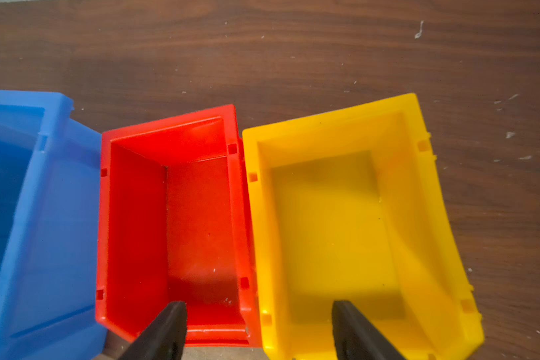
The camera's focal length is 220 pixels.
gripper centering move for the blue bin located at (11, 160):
0.269 m to the left, 0.002 m up.
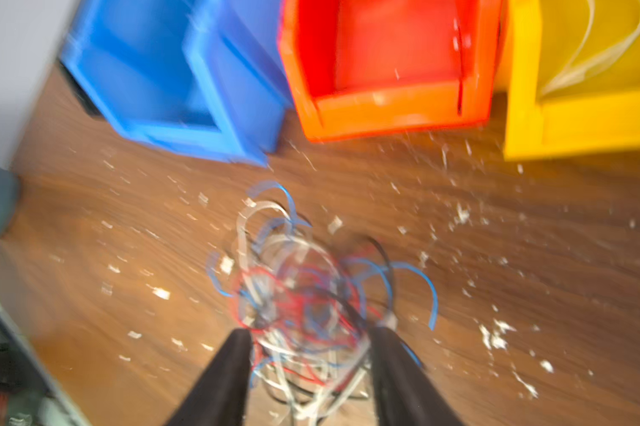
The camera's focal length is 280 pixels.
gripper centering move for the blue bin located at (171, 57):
0.139 m to the left, 0.065 m up.
